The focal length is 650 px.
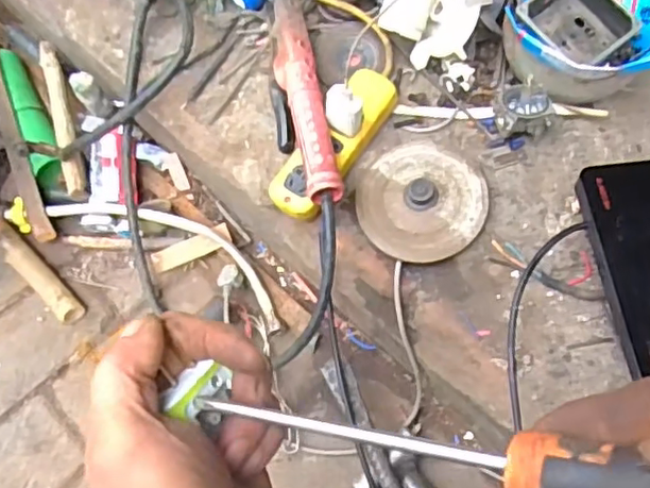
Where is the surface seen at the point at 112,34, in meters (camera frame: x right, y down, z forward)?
(-0.275, -0.274, 0.907)

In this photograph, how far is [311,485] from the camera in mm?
780

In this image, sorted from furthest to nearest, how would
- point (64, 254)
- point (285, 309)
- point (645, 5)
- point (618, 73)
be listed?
1. point (64, 254)
2. point (285, 309)
3. point (645, 5)
4. point (618, 73)

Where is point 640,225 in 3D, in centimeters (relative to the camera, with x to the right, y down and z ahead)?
(30.8, -1.8, 60.3)

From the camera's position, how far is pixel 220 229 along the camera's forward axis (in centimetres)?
91.0

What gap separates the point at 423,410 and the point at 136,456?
588 mm

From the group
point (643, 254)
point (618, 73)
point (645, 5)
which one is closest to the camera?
point (643, 254)

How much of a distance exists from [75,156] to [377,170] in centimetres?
44.8

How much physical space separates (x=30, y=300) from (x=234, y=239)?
0.28 metres

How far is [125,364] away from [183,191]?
28.15 inches

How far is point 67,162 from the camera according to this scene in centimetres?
94.4

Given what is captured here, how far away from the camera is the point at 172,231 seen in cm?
93.8

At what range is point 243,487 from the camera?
0.997ft

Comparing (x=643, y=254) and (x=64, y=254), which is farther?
(x=64, y=254)

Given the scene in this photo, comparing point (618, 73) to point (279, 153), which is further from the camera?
point (279, 153)

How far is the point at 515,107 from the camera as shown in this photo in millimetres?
722

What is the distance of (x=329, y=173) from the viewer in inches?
26.83

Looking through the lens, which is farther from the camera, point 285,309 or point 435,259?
point 285,309

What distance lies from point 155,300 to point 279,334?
0.585 feet

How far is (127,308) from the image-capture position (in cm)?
91.5

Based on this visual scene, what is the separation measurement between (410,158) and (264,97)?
204 mm

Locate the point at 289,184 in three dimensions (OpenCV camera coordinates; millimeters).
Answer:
(-38, -66, 737)

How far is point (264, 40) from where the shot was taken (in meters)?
0.83
